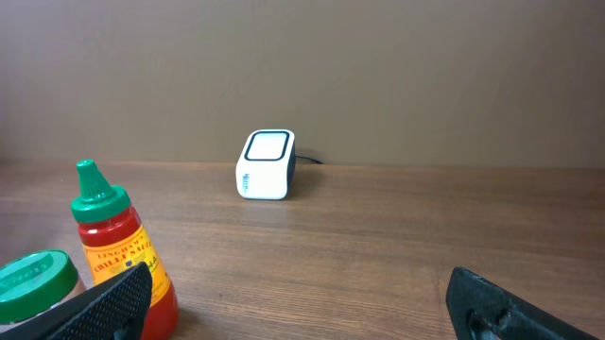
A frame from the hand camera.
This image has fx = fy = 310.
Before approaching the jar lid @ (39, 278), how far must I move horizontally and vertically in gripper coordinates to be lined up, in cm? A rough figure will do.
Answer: 23 to the left, 12 down
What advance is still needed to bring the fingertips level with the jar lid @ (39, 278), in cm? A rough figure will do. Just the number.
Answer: 13
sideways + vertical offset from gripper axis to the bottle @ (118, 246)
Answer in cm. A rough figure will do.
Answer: 14 to the left, 9 down
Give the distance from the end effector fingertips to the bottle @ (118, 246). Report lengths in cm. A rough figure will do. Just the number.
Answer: 21
